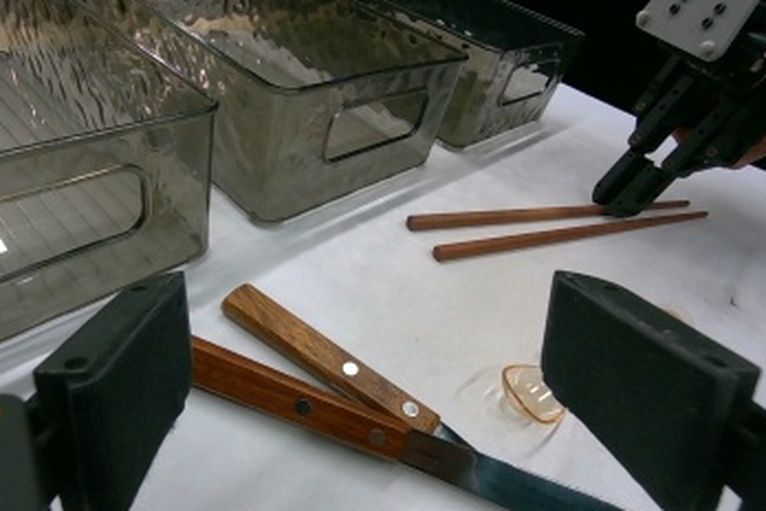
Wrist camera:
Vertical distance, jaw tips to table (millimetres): 81
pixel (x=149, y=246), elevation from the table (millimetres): 20
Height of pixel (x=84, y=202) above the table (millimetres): 49
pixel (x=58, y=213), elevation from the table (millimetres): 49
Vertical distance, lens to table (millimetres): 160
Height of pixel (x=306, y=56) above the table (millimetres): 21
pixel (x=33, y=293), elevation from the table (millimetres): 20
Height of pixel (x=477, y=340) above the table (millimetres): 0
